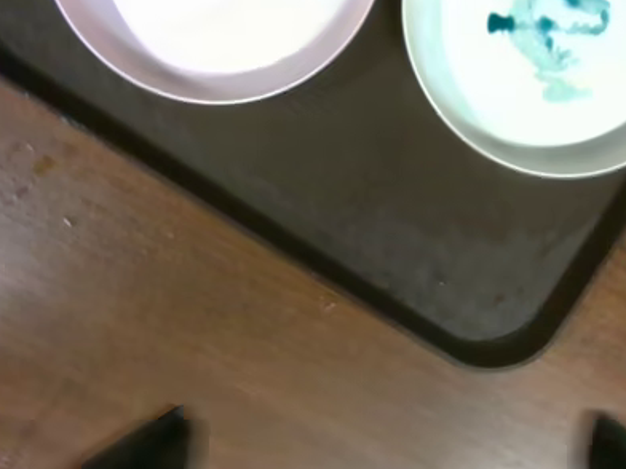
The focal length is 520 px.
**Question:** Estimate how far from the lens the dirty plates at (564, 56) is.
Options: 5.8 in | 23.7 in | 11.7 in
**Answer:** 11.7 in

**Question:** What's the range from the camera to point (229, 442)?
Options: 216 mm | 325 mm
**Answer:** 325 mm

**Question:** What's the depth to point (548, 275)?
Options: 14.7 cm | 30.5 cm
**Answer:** 30.5 cm

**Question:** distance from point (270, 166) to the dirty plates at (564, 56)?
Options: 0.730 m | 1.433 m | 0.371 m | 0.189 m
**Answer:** 0.189 m

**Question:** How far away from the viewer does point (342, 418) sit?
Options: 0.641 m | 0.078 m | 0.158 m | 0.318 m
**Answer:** 0.318 m

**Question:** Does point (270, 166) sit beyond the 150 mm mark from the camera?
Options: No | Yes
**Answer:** Yes

